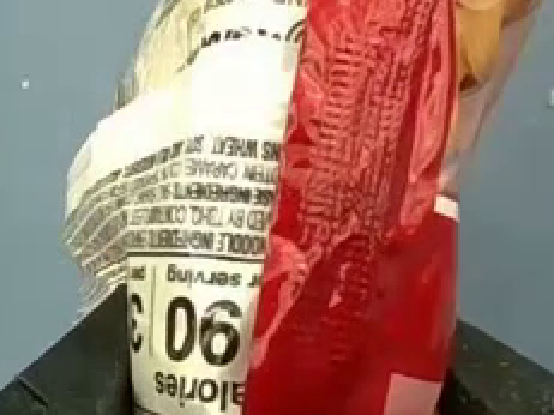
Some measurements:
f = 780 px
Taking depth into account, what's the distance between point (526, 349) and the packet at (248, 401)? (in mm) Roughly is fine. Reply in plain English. roughly 133 millimeters
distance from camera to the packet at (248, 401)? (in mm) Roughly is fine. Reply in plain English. I'd estimate 70 millimeters.
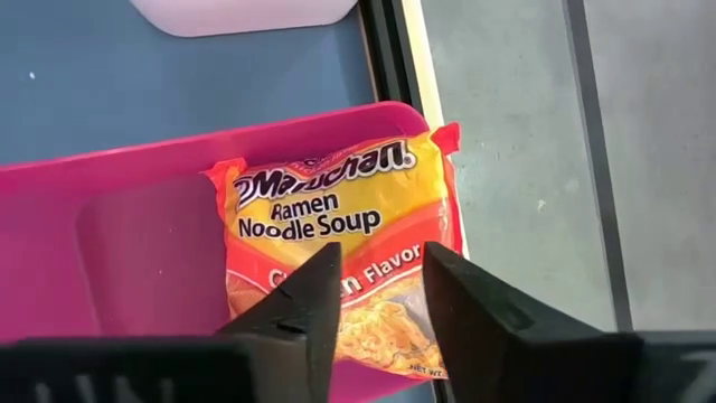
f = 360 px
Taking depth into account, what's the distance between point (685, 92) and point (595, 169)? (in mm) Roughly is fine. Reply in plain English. roughly 518 millimeters
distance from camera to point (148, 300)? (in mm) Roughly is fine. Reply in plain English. I'd estimate 191 millimeters.
